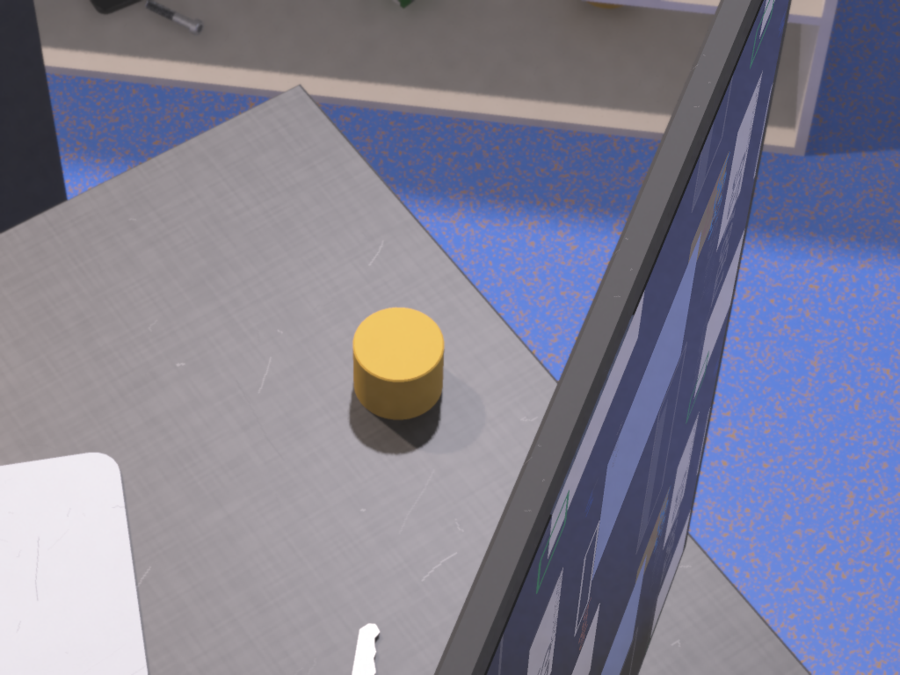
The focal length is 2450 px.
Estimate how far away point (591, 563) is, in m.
0.612
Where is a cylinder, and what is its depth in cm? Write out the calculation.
Location: (398, 363)
Endpoints: (398, 308), (398, 418)
Apparent size = 418 - 308 = 110 px
Real size ~ 4.7 cm
Distance from the camera = focal length * real size / apparent size = 2450 * 4.7 / 110 = 104.7 cm
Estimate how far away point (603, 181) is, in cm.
225.3
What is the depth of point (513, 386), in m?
1.052
